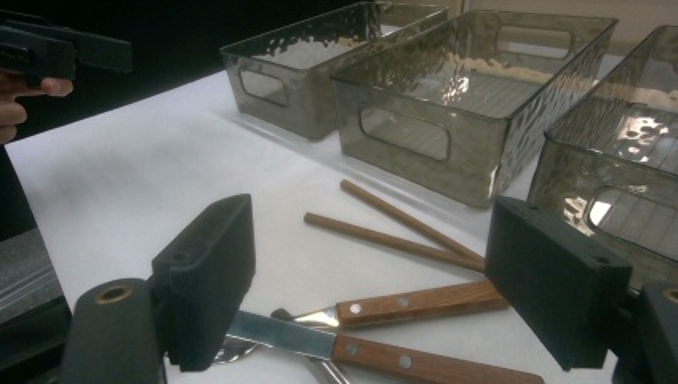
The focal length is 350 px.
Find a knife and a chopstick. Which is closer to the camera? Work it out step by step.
Knife: at (469, 298), depth ≈ 19.0 cm
Chopstick: at (382, 239), depth ≈ 24.0 cm
Depths: 19.0 < 24.0
Answer: knife
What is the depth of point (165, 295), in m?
0.066
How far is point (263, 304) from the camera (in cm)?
21.5
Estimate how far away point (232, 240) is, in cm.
8.1
